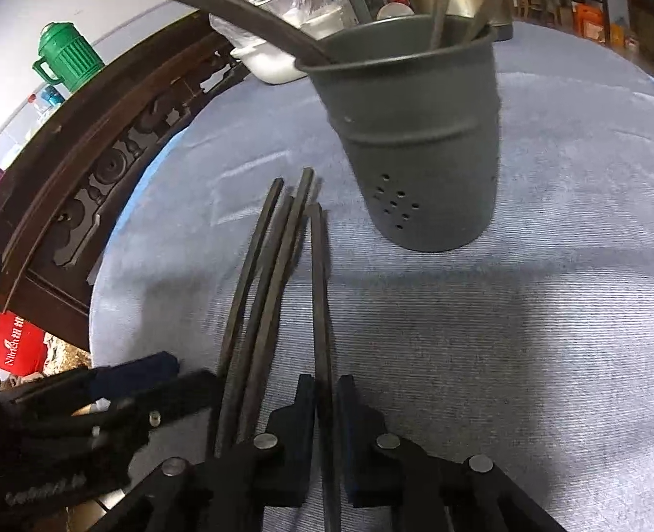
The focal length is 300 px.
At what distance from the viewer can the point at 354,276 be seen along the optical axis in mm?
155

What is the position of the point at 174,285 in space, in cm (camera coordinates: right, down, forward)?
(-11.8, 1.3, 21.2)

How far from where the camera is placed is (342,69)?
0.255 feet

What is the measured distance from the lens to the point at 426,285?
5.40 inches

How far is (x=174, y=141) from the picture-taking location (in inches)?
16.90

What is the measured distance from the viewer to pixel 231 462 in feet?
0.209

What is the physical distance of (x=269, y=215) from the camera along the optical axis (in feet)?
0.652

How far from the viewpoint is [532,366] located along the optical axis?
9.8 cm

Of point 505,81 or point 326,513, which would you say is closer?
point 326,513

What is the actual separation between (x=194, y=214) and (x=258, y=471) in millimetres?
244

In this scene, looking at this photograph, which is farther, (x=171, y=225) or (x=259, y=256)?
(x=171, y=225)

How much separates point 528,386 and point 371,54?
16.3 cm

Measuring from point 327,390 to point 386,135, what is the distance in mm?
104

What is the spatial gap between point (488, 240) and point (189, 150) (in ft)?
1.285

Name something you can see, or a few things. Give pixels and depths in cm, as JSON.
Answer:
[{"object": "dark grey metal utensil holder", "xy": [415, 135], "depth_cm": 9.3}, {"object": "chopsticks", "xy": [268, 277], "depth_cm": 16.9}]

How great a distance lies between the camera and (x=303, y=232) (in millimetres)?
185

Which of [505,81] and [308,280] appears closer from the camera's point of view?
[308,280]

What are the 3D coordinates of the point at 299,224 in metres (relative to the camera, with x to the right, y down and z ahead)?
(-0.017, -0.026, 0.187)
